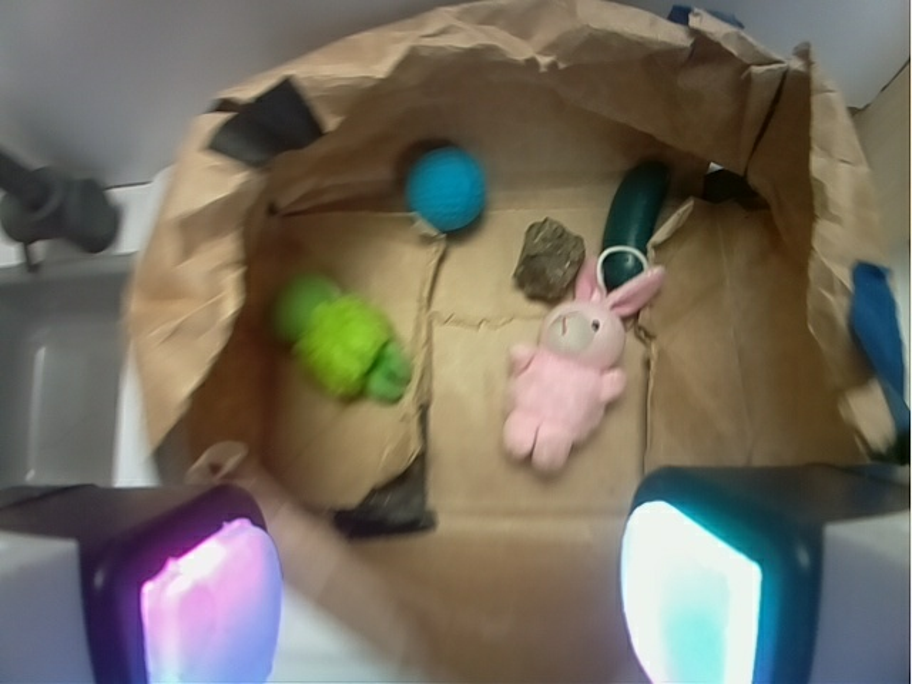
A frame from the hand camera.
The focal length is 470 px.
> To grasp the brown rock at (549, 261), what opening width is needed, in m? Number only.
0.029
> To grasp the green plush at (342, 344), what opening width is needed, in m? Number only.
0.045
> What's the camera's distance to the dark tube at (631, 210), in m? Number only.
0.229
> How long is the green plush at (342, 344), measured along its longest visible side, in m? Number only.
0.074
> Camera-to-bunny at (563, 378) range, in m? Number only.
0.204
